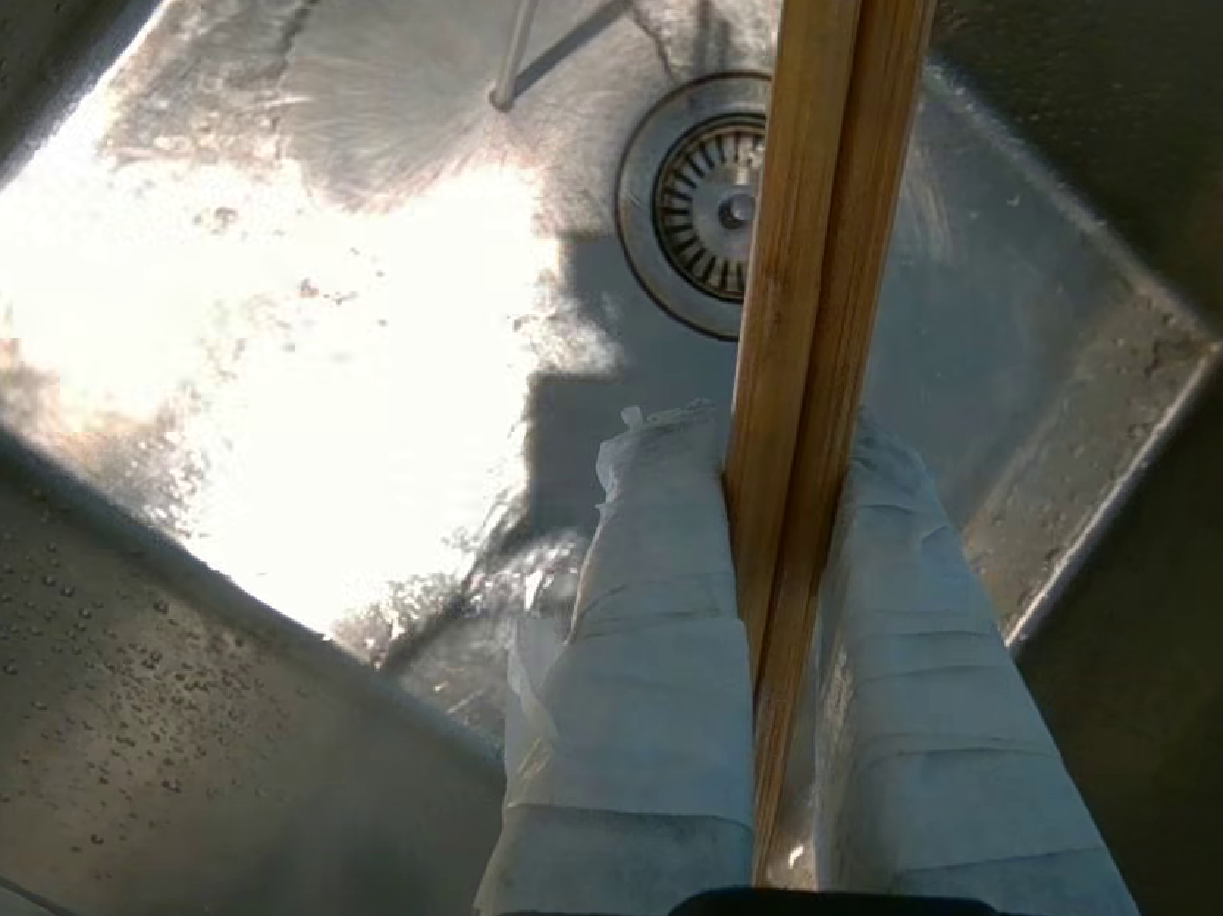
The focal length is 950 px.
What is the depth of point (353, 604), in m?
0.406
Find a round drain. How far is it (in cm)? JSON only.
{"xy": [693, 157], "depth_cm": 42.2}
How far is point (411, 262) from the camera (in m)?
0.397
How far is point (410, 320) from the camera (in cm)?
39.9
